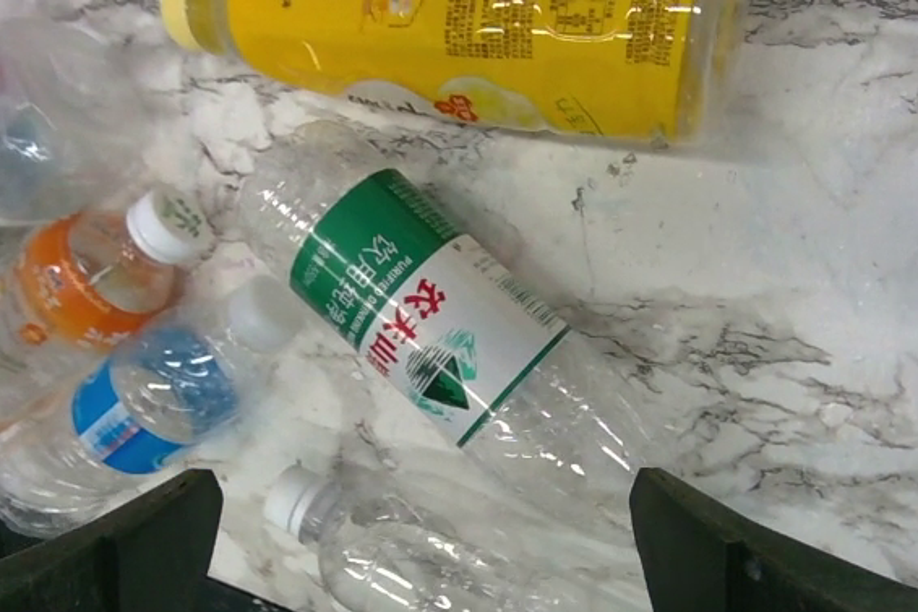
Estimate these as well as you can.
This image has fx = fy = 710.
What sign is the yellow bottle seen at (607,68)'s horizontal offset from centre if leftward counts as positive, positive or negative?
negative

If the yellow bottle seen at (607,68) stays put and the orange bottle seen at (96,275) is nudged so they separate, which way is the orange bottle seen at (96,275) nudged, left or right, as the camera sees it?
left

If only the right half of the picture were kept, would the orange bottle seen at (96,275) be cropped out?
yes

